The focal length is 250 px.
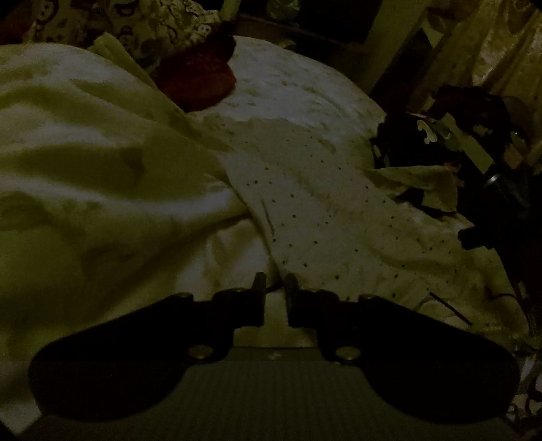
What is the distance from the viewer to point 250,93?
2.242ft

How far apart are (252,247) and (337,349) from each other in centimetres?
16.9

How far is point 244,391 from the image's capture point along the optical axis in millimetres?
48

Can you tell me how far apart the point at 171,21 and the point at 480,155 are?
1.39m

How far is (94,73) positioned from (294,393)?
253mm

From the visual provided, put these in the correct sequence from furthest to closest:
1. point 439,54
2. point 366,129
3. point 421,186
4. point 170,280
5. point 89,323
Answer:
point 439,54 > point 366,129 > point 421,186 > point 170,280 > point 89,323

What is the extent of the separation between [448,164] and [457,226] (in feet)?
0.49

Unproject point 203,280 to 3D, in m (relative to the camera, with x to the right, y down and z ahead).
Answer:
(-0.054, 0.044, 0.178)

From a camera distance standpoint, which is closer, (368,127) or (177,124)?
(177,124)

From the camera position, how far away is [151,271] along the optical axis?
0.497 ft

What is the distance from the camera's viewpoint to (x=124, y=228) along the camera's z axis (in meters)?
0.13

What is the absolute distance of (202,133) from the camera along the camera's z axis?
0.31 metres

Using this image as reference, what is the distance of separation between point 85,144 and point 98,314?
0.328ft

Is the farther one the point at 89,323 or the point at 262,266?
the point at 262,266

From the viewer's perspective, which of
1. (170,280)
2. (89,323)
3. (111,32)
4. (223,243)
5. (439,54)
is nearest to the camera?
(89,323)

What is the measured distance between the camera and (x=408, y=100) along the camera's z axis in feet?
6.54

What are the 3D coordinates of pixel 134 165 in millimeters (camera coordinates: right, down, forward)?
(-96, -37, 149)

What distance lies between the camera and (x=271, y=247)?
0.755ft

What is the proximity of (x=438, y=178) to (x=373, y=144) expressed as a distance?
0.28m

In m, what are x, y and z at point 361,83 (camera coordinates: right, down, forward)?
(0.898, -1.454, 2.306)

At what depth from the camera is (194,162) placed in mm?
227

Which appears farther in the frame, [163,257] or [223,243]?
[223,243]

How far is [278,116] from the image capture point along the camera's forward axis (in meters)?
0.61
